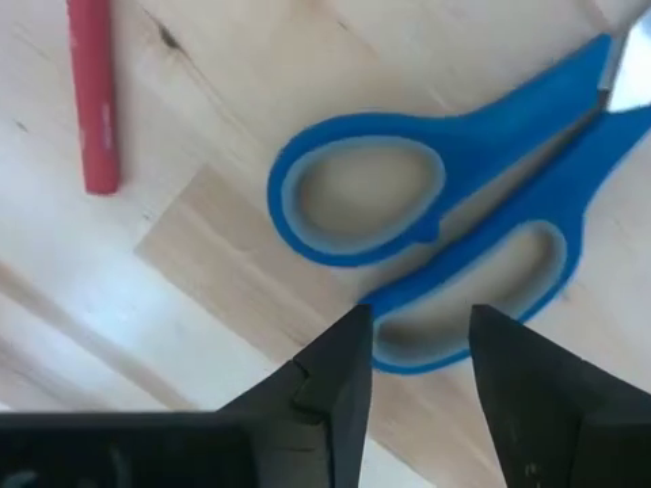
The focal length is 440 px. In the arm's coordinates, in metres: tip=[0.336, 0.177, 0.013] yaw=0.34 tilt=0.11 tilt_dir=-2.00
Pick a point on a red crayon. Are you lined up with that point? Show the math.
Red crayon: pixel (92, 92)
Where the gripper would land: (422, 285)
Error right in the picture ≈ -0.085 m
Error up in the picture ≈ 0.051 m
Picture right, in the arm's axes = (cos(yaw), sin(yaw)) = (cos(0.34), sin(0.34)) = (0.943, 0.333)
Picture up, in the arm's axes = (-sin(yaw), cos(yaw)) = (-0.333, 0.943)
Move = error right × picture right + error up × picture up = -0.085 × (0.943, 0.333) + 0.051 × (-0.333, 0.943) = (-0.097, 0.020) m
New position = tip + move = (0.336, 0.177) + (-0.097, 0.020) = (0.239, 0.197) m
Length of the move = √((-0.097)² + 0.020²) = 0.099 m
Lined up (within 0.02 m)? 0.099 ≥ 0.02, so no
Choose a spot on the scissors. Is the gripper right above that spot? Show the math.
Scissors: pixel (491, 221)
Where the gripper would land: (422, 285)
Error right in the picture ≈ 0.017 m
Error up in the picture ≈ 0.019 m
Picture right, in the arm's axes = (cos(yaw), sin(yaw)) = (cos(0.34), sin(0.34)) = (0.943, 0.333)
Picture up, in the arm's axes = (-sin(yaw), cos(yaw)) = (-0.333, 0.943)
Move = error right × picture right + error up × picture up = 0.017 × (0.943, 0.333) + 0.019 × (-0.333, 0.943) = (0.010, 0.024) m
New position = tip + move = (0.336, 0.177) + (0.010, 0.024) = (0.346, 0.201) m
Length of the move = √(0.010² + 0.024²) = 0.026 m
Lined up (within 0.02 m)? 0.026 ≥ 0.02, so no
